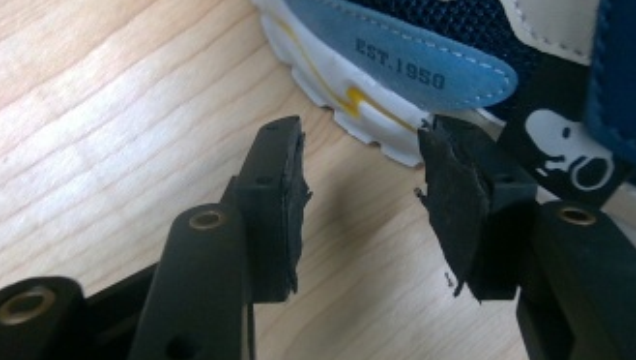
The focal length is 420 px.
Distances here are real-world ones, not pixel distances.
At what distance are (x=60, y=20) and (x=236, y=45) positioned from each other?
0.181 feet

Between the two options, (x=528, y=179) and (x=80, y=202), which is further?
(x=80, y=202)

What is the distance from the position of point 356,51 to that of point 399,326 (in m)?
0.079

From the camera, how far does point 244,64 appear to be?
0.132 meters

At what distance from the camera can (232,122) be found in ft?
0.426

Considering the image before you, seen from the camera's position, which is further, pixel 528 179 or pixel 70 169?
pixel 70 169

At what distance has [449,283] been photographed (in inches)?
4.91

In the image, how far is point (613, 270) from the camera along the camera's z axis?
0.059 metres

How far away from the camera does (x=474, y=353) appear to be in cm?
12.2

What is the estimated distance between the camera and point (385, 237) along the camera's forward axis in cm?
12.6

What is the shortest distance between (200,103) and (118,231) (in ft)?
0.145

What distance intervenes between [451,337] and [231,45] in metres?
0.112

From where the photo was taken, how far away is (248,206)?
0.256 ft

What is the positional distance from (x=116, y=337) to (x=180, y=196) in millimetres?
63

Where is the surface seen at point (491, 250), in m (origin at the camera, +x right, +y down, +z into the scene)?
(0.033, 0.013, 0.078)

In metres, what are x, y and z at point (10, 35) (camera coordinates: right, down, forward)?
(-0.095, -0.045, 0.132)

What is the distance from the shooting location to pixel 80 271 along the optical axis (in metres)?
0.124

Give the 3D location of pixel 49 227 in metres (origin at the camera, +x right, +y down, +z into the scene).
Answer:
(-0.077, 0.013, 0.125)

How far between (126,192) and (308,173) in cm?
5.4

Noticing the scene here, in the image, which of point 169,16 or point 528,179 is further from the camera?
point 169,16

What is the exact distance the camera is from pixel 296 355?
0.121 meters
